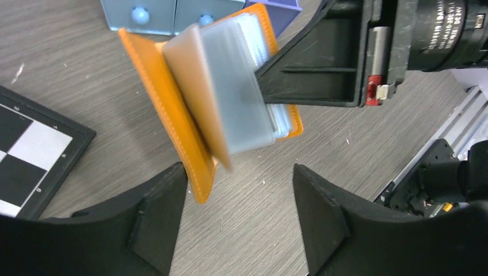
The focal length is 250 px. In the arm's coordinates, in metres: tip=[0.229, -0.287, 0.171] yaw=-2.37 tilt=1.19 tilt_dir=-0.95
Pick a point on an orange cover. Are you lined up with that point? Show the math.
Orange cover: at (194, 157)
Spot straight below the gripper: (194, 190)
Offset right in the picture ≈ -0.026 m
Offset up in the picture ≈ 0.005 m
Picture right, in the arm's axes = (cos(yaw), sin(yaw)) = (cos(-2.37), sin(-2.37)) = (-0.717, -0.697)
Picture up, in the arm's axes = (-sin(yaw), cos(yaw)) = (0.697, -0.717)
Move = offset right × picture right + offset up × picture up = -0.026 × (-0.717, -0.697) + 0.005 × (0.697, -0.717) = (0.022, 0.015) m
Target = tip + move = (0.229, -0.287) + (0.022, 0.015) = (0.251, -0.272) m
Length of the move = √(0.022² + 0.015²) = 0.027 m
Lined up (within 0.02 m)? 0.027 ≥ 0.02, so no
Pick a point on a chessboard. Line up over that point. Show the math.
Chessboard: at (45, 140)
Spot straight below the gripper: (194, 190)
Offset right in the picture ≈ -0.146 m
Offset up in the picture ≈ 0.039 m
Picture right, in the arm's axes = (cos(yaw), sin(yaw)) = (cos(-2.37), sin(-2.37)) = (-0.717, -0.697)
Picture up, in the arm's axes = (-sin(yaw), cos(yaw)) = (0.697, -0.717)
Move = offset right × picture right + offset up × picture up = -0.146 × (-0.717, -0.697) + 0.039 × (0.697, -0.717) = (0.132, 0.074) m
Target = tip + move = (0.229, -0.287) + (0.132, 0.074) = (0.361, -0.213) m
Length of the move = √(0.132² + 0.074²) = 0.151 m
Lined up already (within 0.02 m)? 0.151 ≥ 0.02, so no
